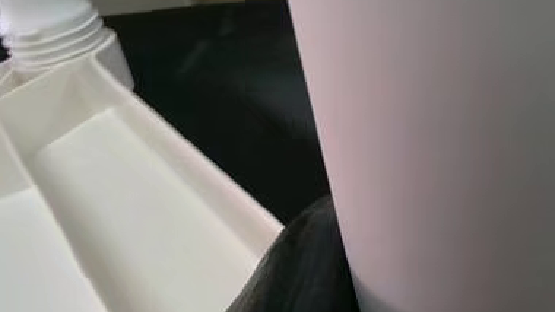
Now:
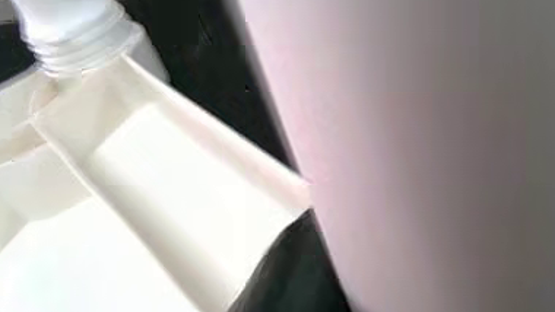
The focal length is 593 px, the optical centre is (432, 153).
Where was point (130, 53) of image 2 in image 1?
[98, 55]
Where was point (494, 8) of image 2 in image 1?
out of view
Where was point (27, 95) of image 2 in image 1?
out of view
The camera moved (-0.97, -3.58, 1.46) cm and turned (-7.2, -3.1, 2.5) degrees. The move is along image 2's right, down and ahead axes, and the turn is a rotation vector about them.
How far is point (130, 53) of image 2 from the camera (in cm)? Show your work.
Match in image 1: (98, 55)
Lens distortion: small
With the camera's turn undone = (98, 55) rotated by (7.2, 3.1, -2.5) degrees = (125, -5)
Parallax in y = -5 - 53 = -58 px
Pixels from centre = -5 - 153 = -158 px
Depth = (focal length × move down - pixels from centre × move ahead) / parallax = (593 × (-3.58) - (-158) × 1.46) / (-58) = (-2122.94 - (-230.68)) / (-58) = -1892.26 / (-58) = 32.6 cm
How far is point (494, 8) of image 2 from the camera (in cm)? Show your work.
Match in image 1: out of view, so can't triangulate
Depth ≈ 4.9 cm
